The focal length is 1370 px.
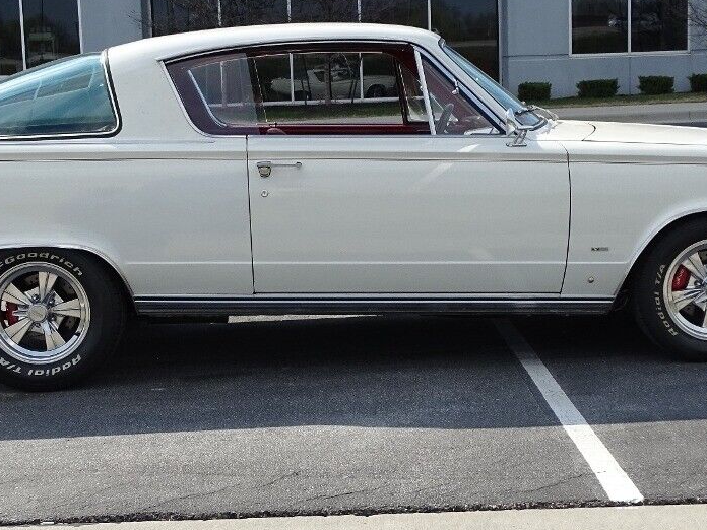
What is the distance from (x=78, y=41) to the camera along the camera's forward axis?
29.5 metres

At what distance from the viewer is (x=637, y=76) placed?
30468mm

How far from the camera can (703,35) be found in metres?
30.6

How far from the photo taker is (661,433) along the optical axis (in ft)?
17.7

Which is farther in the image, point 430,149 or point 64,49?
point 64,49

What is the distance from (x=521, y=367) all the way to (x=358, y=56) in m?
1.65

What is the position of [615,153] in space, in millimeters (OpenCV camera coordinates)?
(1162, -495, 6128)

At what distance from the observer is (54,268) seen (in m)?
6.11

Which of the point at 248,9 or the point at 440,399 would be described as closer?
the point at 440,399

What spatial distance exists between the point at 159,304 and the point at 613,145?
2.17 m

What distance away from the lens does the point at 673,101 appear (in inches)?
1087

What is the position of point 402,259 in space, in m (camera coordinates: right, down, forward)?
(0.22, -0.02, 6.13)

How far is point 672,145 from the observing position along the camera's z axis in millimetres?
6214

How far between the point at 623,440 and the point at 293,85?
2232 millimetres

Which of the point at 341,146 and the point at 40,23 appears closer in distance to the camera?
the point at 341,146

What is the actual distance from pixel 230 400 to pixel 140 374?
27.7 inches

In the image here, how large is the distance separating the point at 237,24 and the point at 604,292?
24.0 m

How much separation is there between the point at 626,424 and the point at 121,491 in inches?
80.3

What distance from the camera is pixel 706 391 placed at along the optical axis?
5950 millimetres

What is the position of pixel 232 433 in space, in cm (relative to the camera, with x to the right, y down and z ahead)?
(-50, 69, 557)

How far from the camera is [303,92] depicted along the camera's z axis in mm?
6406
